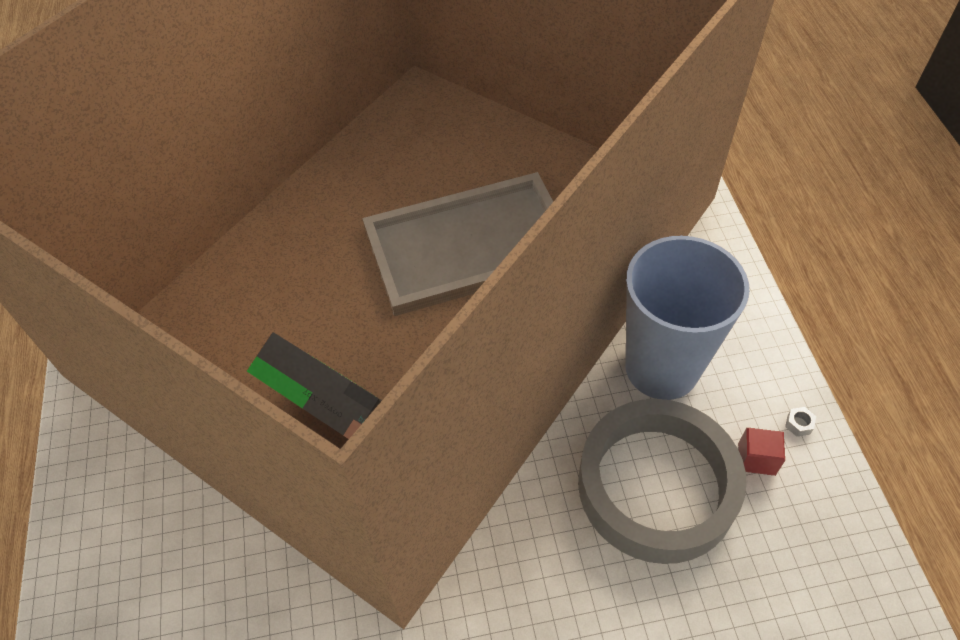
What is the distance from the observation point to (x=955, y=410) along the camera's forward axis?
4.248 feet

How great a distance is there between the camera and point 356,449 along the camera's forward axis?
298 millimetres

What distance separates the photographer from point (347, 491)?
31.7 centimetres

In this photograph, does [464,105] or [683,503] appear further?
[464,105]

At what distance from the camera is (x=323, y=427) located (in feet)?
1.79

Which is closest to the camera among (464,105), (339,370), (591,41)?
(339,370)

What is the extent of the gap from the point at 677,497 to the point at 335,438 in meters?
0.22

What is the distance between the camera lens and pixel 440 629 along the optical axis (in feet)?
1.56

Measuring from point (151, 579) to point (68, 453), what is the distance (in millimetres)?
111

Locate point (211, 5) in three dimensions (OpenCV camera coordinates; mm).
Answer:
(-171, -200, 529)

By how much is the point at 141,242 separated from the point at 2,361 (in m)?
1.00

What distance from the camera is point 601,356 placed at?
1.889 feet

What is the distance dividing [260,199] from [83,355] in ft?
0.77

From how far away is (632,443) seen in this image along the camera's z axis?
538 mm

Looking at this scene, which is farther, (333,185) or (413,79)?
(413,79)

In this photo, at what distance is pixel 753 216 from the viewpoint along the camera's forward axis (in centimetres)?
153.2

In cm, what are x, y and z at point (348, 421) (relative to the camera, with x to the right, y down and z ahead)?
(-7.4, 5.7, 46.7)
